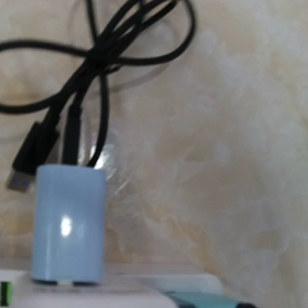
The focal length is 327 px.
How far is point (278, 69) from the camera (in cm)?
23.3
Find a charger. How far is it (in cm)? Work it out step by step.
Position in the image: (67, 220)
Edge pixels: (66, 281), (71, 166)
Apparent size = √((71 − 66)² + (281 − 166)²) = 115 px
Real size ≈ 4.2 cm
Depth = focal length × real size / apparent size = 327 × 4.2 / 115 = 11.9 cm
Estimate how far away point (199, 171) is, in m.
0.205
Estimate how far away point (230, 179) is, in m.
0.209
